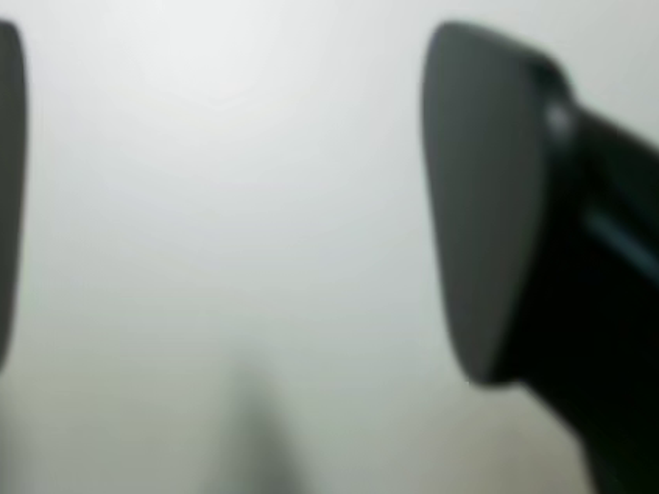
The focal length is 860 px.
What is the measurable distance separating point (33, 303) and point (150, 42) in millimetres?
70

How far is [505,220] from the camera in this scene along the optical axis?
90 mm

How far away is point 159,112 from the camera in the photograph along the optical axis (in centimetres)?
20.5

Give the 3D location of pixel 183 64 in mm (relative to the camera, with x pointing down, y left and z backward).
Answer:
(-46, 37, -208)

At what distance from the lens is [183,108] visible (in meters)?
0.21

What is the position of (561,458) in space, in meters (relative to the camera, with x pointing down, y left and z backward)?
(0.050, -0.054, -0.220)

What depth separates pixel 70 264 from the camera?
195mm

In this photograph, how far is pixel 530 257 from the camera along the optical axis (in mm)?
85

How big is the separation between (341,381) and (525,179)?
13.1cm

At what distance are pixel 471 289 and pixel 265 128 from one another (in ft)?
0.40

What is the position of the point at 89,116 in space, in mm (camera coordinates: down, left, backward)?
(-32, 58, -200)

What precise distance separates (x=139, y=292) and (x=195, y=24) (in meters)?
0.07

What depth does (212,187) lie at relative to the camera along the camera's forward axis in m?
0.21

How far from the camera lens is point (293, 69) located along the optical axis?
0.708ft

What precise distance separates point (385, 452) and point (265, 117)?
0.09 m

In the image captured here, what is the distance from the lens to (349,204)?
0.704 feet

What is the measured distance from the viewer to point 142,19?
8.14 inches

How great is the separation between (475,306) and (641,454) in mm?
24
